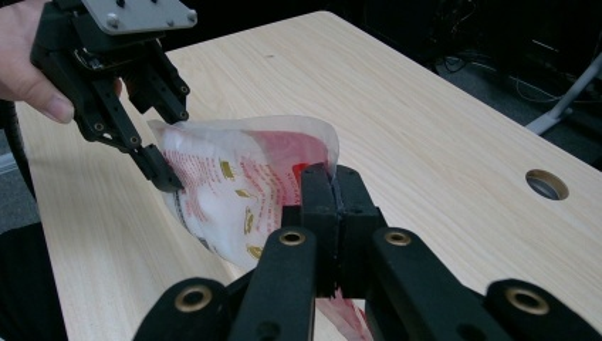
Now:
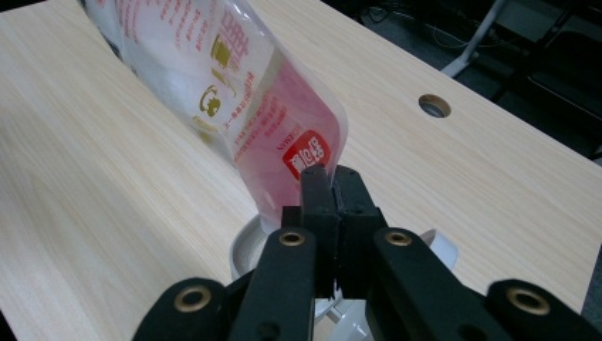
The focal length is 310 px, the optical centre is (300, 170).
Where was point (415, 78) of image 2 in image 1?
[520, 149]
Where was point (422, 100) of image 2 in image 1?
[528, 175]
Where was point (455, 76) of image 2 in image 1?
[542, 132]
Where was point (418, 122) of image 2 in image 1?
[527, 204]
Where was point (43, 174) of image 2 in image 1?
[132, 223]
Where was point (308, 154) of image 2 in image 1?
hidden
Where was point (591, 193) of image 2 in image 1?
out of view
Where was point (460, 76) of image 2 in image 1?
[549, 132]
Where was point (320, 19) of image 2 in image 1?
[409, 77]
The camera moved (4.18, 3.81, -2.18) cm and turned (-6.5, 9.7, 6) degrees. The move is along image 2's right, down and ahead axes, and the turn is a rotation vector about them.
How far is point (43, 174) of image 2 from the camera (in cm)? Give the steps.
Match in image 1: (132, 223)
Lens distortion: small
Corrected for the turn = (132, 223) rotated by (6.5, -9.7, -6) degrees = (66, 213)
Shift in y = 213 - 174 = 39 px
Pixels from centre = 213 - 170 = 43 px
Depth = (focal length * move down - pixels from centre * move ahead) / shift = (310 * 3.81 - 43 * (-2.18)) / 39 = (1181.1 - (-93.74)) / 39 = 1274.84 / 39 = 32.7 cm
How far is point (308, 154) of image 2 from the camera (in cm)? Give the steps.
Match in image 1: hidden, so can't triangulate
Estimated depth ≈ 13.2 cm
